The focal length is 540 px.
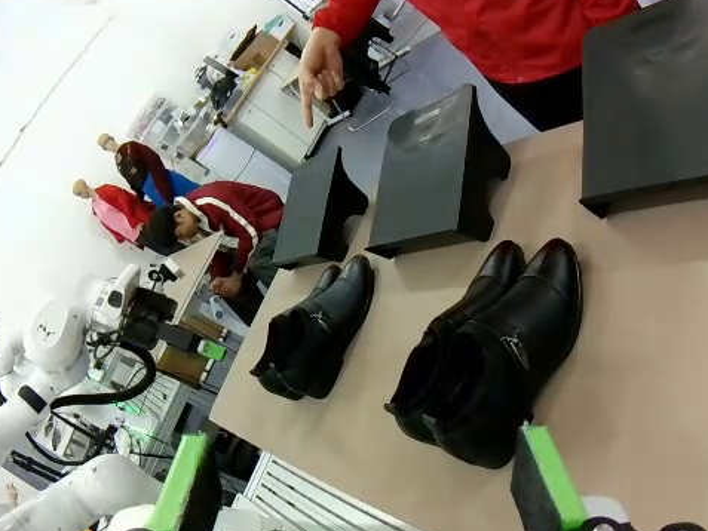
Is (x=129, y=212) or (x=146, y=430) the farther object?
(x=129, y=212)

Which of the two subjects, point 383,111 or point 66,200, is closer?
point 383,111

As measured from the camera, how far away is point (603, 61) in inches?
22.39

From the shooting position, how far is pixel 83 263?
4.65 meters

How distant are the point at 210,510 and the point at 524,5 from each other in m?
0.93

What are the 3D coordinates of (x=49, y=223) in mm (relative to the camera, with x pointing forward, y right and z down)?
(4457, -2823, -429)

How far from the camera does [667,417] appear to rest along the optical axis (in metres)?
0.41

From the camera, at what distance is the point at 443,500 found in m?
0.55

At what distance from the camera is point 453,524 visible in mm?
526

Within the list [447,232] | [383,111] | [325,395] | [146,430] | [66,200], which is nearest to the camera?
[447,232]

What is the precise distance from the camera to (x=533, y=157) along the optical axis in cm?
76.6

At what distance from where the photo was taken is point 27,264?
169.04 inches

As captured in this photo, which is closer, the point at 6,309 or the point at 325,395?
the point at 325,395

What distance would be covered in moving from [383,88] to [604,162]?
12.616 feet

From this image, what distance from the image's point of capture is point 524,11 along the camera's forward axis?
0.83m

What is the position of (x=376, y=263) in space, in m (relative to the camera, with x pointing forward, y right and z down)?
(0.969, 0.040, -0.004)

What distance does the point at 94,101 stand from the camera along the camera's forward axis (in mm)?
4756

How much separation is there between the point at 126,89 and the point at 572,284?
17.779 feet

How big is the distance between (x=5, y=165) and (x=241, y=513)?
4571 mm

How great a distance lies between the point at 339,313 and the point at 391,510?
35.6 cm

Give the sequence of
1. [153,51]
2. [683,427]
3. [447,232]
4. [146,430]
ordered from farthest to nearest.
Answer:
1. [153,51]
2. [146,430]
3. [447,232]
4. [683,427]

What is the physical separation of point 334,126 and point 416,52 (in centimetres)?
103.9

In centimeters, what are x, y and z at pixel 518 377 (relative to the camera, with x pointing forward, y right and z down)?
(50.2, 16.1, 10.8)
